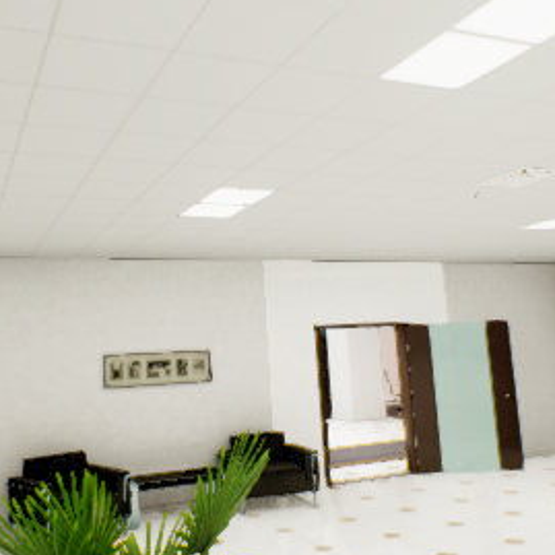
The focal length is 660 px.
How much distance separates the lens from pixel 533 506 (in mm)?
7321

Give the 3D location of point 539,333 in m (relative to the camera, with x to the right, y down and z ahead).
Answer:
(4.14, 0.88, 10.92)

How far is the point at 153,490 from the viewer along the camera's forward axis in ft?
25.5

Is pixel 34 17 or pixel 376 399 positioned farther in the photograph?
pixel 376 399

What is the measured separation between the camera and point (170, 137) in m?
3.75

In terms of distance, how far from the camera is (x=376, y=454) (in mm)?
11269

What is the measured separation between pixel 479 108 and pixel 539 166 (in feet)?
5.06

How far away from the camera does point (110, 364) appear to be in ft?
25.4

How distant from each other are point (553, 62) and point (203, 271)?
19.0 ft

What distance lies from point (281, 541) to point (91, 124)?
176 inches

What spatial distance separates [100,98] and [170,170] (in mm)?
1295

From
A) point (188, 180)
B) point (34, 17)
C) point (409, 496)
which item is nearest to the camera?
point (34, 17)

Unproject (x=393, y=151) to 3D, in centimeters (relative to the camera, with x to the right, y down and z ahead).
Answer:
(74, -83, 436)

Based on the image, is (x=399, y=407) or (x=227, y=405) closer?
(x=227, y=405)

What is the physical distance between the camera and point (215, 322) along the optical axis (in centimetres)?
841

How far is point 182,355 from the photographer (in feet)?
26.7

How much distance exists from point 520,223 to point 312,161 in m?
3.76

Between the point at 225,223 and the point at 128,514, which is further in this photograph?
the point at 128,514

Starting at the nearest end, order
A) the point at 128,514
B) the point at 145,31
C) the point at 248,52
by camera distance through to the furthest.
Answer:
the point at 145,31, the point at 248,52, the point at 128,514

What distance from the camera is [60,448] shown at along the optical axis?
24.1 ft

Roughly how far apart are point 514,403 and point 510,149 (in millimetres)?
5864

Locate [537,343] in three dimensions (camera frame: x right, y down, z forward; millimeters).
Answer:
(4084, 1036, 10870)

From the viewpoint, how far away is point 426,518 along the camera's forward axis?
6951 mm
